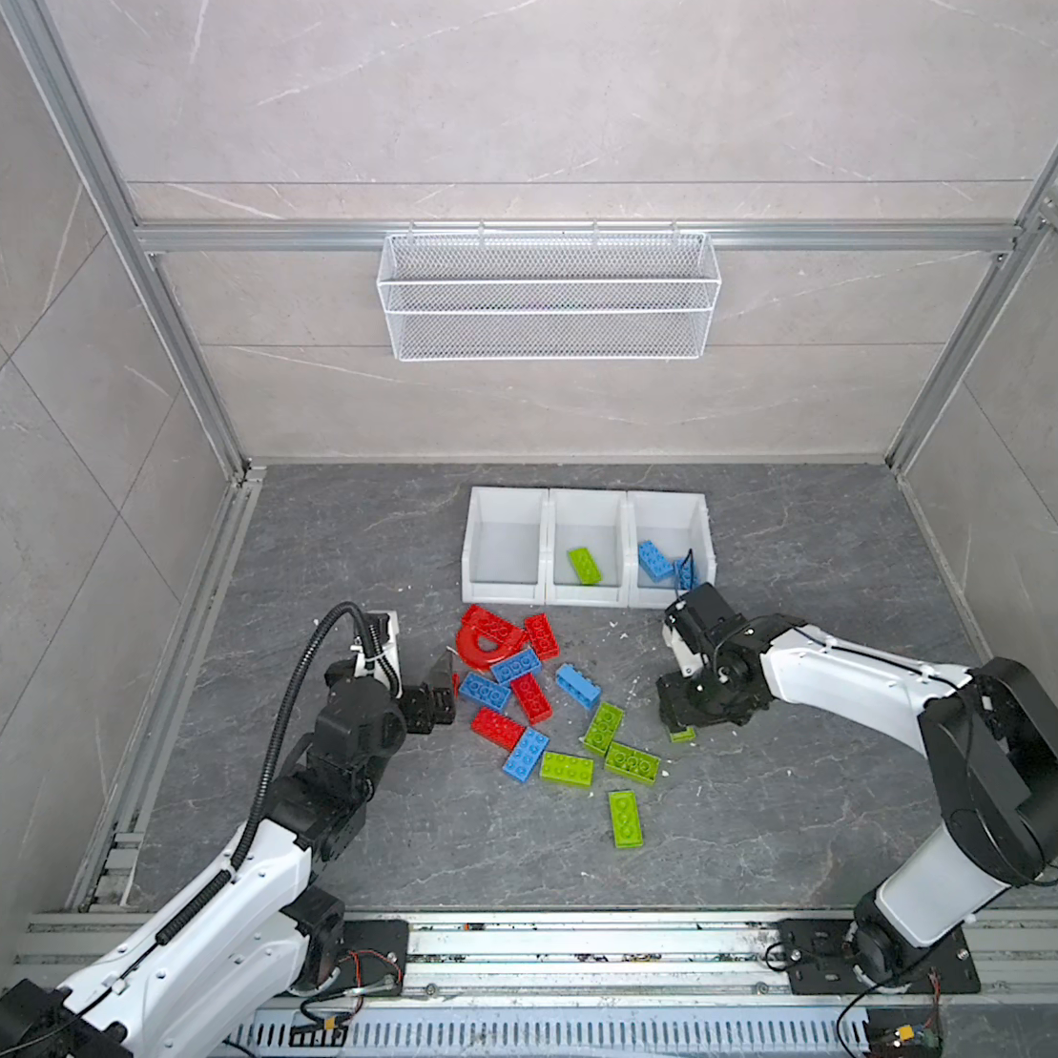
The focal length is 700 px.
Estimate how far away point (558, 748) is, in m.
0.90
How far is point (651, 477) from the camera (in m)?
1.22
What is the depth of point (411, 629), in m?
1.02
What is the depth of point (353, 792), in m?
0.64
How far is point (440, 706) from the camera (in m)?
0.77
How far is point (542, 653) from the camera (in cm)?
98.1
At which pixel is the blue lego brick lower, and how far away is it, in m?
(522, 758), 0.881 m
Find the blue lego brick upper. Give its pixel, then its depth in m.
(523, 663), 0.958 m
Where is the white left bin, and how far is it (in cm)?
(504, 559), 108.8 cm
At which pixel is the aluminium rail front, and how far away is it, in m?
(1035, 960), 0.766 m
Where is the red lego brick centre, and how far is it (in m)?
(525, 687), 0.936 m
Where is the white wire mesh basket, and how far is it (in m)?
(658, 304), 0.898 m
